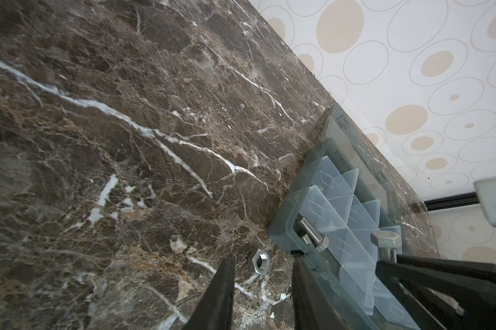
### If the camera rolled a half turn around its lens axis, which side of the image would the silver screw located at (386, 239) be on, left or right?
Left

### Which direction, left or right as seen in the image, should the nut located at (259, 261) be nudged to get it farther from the silver screw located at (386, 239)?
Left

